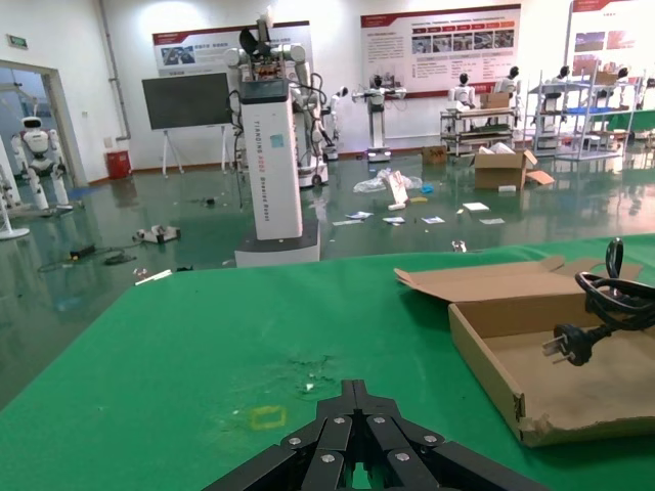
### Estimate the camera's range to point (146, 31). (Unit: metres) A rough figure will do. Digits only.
5.9

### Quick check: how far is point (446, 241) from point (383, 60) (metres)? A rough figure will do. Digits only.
4.0

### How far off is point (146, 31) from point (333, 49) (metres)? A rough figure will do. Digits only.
2.8

